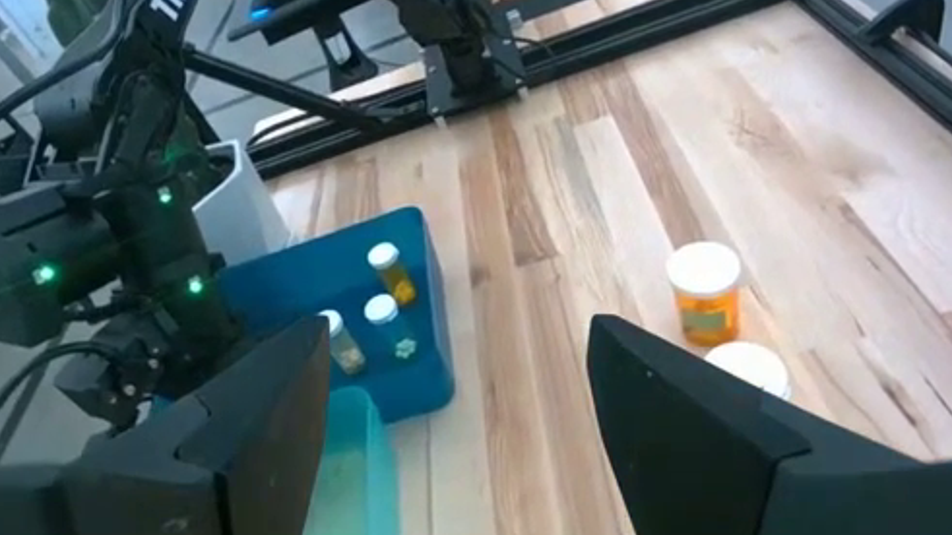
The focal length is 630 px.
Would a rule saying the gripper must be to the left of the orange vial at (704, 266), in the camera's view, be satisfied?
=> Yes.
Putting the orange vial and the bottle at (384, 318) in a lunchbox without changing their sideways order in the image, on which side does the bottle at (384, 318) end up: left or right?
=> Left.
